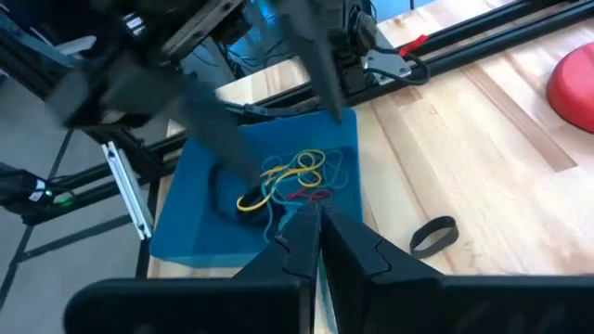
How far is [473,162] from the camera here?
356mm

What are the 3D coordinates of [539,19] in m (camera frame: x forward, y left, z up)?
(0.425, -0.348, 0.209)

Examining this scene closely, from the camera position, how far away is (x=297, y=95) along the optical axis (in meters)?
0.499

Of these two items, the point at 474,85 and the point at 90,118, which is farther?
the point at 474,85

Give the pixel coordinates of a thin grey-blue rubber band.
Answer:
(270, 218)

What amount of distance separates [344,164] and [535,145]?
0.221 m

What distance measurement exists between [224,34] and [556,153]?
0.373 meters

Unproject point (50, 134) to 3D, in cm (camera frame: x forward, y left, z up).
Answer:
(254.2, 208.5, 27.3)

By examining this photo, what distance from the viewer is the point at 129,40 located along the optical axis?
14.0 cm

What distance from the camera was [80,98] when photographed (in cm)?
14.0

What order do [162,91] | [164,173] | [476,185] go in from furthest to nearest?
[164,173]
[476,185]
[162,91]

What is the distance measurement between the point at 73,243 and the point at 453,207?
6.800ft

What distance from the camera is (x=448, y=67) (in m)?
0.445

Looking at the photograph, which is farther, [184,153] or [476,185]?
[184,153]

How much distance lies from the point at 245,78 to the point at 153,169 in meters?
0.255

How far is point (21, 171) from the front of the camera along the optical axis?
1.705 feet

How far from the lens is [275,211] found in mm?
384

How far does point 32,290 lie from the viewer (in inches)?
64.13
